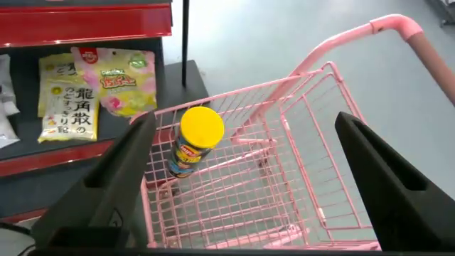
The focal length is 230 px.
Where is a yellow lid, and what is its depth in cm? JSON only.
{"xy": [201, 123], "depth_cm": 35.2}
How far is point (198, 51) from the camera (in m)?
1.443
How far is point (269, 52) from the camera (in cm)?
152.5
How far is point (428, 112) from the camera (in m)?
1.678
